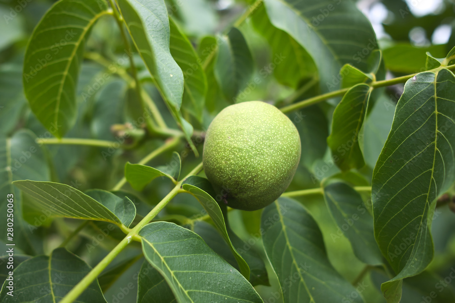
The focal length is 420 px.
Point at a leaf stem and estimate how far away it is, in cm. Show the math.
Position in the image: (319, 191)
Edges: (281, 195), (370, 187)
Size in the image = √((370 − 281)² + (195 − 187)²) = 89 px
Physical size ≈ 4.8 cm
Distance from the camera = focal length × physical size ÷ size in the image = 420 × 4.8 ÷ 89 = 22.7 cm
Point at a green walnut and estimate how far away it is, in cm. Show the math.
Position in the image: (250, 154)
Edges: (240, 209), (260, 101)
Size in the image = √((260 − 240)² + (209 − 101)²) = 110 px
Physical size ≈ 4.6 cm
Distance from the camera = focal length × physical size ÷ size in the image = 420 × 4.6 ÷ 110 = 17.6 cm
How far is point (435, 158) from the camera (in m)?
0.160
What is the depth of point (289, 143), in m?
0.179
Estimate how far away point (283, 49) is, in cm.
26.0
